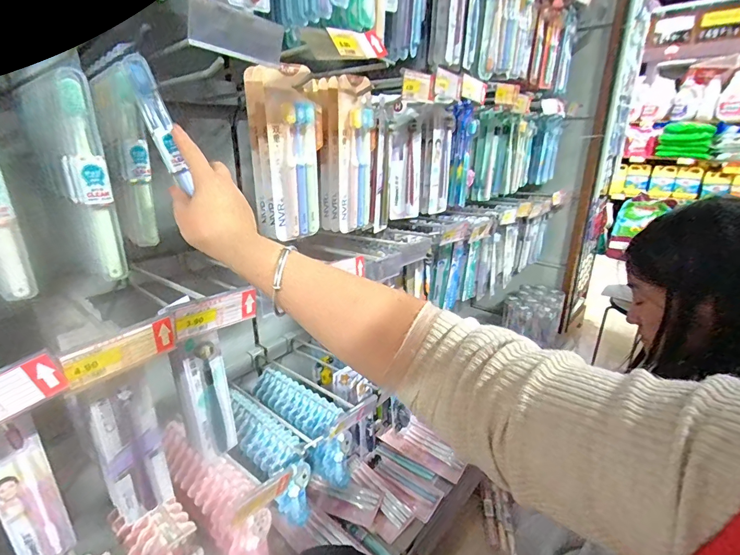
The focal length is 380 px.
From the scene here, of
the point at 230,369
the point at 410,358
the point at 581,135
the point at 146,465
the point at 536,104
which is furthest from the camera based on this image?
the point at 581,135

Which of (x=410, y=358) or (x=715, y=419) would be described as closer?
(x=715, y=419)

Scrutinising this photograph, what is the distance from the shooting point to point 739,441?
0.531 feet

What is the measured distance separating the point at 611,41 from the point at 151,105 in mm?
1310

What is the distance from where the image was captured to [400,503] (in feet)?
2.861

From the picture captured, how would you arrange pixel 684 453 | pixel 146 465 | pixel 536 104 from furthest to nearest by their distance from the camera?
pixel 536 104 → pixel 146 465 → pixel 684 453

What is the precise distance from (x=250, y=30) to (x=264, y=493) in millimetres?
591

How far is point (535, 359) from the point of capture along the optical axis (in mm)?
253

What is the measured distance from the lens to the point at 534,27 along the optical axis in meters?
1.025

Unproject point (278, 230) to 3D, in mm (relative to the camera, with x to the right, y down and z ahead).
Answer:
(-137, -70, 579)

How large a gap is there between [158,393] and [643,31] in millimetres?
1632

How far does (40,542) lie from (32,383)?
0.777ft

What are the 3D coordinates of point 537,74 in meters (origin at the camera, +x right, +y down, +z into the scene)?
(0.495, -0.600, 1.137)

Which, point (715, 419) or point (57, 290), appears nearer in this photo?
point (715, 419)

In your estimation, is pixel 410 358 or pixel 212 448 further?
pixel 212 448

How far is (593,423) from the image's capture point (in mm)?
205

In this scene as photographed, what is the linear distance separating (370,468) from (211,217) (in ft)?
2.663

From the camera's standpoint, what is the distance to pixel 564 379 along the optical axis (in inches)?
9.19

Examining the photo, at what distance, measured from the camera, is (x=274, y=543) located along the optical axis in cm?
75.1

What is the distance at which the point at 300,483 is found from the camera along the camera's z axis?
0.742 meters

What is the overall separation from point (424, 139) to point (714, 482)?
2.392ft

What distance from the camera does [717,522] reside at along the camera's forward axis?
0.530 ft

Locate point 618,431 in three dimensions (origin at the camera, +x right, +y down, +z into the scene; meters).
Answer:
(0.126, 0.078, 0.196)
